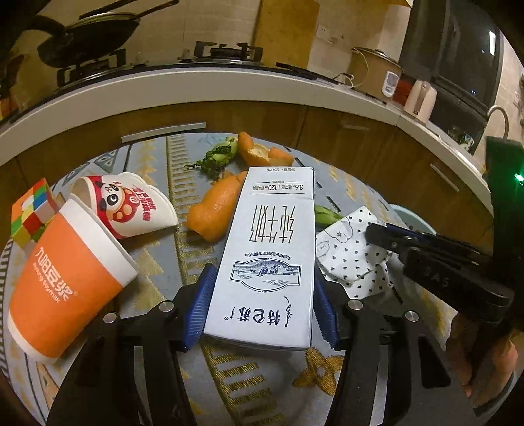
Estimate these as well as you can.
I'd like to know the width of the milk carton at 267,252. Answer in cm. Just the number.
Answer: 5.3
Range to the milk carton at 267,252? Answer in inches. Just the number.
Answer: 4.5
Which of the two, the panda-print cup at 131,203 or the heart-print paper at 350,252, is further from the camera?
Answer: heart-print paper
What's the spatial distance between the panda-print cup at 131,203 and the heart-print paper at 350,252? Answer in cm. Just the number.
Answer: 18.4
